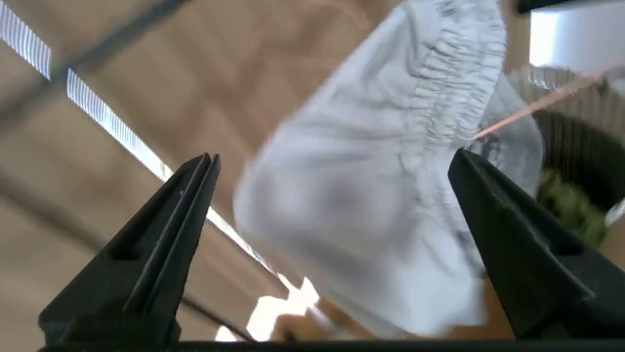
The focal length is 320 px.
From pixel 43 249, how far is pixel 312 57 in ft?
2.444

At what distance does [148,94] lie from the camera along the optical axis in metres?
0.626

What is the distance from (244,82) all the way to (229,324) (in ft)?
2.882

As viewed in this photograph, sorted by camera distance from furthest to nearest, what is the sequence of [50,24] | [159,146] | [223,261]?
[223,261]
[159,146]
[50,24]

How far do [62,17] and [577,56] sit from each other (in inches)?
59.65

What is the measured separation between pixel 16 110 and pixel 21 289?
0.436 meters

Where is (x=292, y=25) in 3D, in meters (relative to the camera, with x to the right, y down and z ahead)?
(-0.035, -0.335, 0.705)

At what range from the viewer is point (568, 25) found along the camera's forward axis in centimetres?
110.1

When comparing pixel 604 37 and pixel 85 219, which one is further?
pixel 604 37

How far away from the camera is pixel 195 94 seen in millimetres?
672

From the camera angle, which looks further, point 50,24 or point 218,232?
point 218,232

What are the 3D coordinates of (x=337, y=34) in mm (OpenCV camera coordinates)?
(71, -345, 770)

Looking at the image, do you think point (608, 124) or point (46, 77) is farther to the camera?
point (608, 124)

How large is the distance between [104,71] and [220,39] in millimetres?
221

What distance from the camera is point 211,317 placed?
42.42 inches

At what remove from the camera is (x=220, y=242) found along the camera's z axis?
931 millimetres

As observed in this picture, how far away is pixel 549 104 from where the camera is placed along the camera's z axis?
1.005 m

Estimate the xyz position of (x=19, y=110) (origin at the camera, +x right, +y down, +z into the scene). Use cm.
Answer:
(-50.3, -11.4, 54.9)

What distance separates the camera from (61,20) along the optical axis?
1.645ft

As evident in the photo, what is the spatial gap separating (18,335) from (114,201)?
1.400ft

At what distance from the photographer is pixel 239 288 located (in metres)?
1.076

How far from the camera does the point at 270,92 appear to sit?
76.1 cm

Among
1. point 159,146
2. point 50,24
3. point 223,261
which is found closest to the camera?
point 50,24
